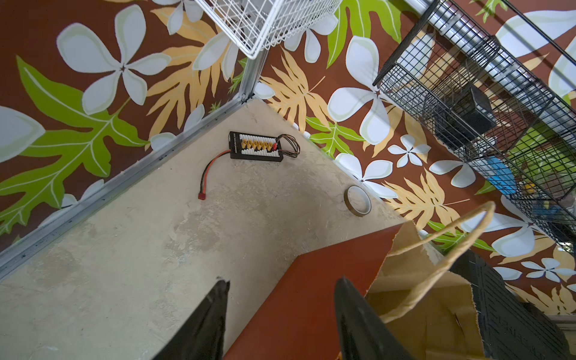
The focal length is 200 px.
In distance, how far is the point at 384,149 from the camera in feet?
1.907

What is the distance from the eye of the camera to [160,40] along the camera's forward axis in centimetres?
30.2

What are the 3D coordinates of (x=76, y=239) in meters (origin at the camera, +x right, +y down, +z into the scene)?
(-0.320, 0.089, 0.307)

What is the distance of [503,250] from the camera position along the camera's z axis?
0.593 m

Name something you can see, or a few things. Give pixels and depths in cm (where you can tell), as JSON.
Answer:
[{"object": "bag", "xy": [311, 296], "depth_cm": 22.8}, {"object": "tape ring", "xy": [357, 201]}, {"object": "connector board", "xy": [255, 149], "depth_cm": 51.6}]

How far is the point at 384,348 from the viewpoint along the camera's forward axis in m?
0.058

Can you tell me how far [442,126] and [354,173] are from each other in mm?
339

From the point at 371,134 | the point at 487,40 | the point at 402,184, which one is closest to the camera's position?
the point at 487,40

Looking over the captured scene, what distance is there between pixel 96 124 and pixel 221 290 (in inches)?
13.64

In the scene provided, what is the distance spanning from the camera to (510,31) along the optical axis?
1.138 ft

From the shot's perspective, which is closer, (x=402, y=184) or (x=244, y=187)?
(x=244, y=187)

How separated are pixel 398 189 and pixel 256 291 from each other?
51.3 cm

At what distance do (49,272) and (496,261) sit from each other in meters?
1.046

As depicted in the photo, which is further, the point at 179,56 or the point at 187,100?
the point at 187,100

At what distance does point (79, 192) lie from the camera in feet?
1.152

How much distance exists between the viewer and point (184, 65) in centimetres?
37.5

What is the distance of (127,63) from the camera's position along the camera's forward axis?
0.278 metres

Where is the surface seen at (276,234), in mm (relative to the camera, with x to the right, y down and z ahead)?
(-21, 119, 447)
